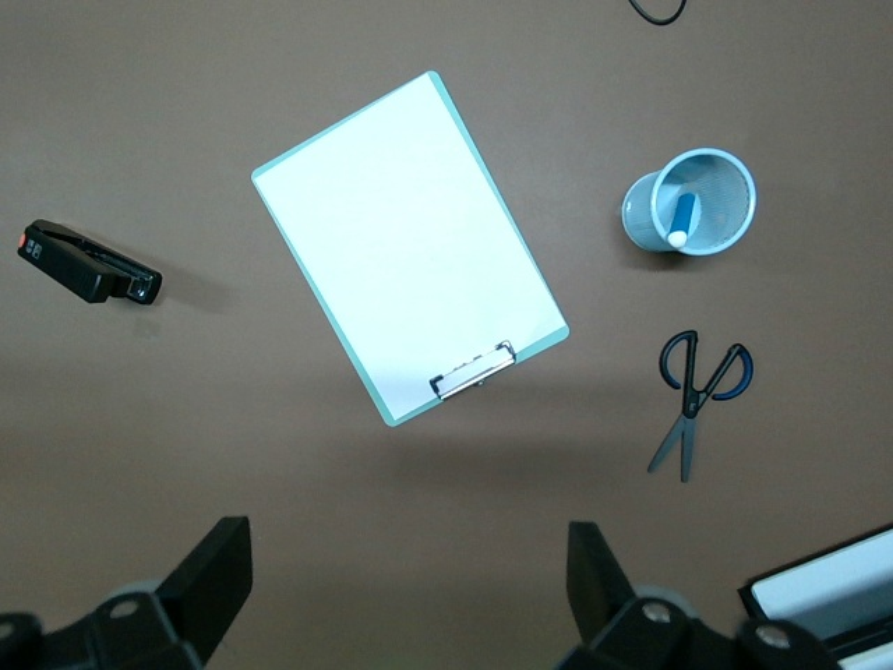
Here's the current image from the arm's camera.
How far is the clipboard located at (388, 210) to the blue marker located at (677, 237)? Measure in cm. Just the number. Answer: 28.4
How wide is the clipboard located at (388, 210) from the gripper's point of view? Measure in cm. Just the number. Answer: 22.1
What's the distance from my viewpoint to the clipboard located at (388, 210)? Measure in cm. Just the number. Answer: 56.5
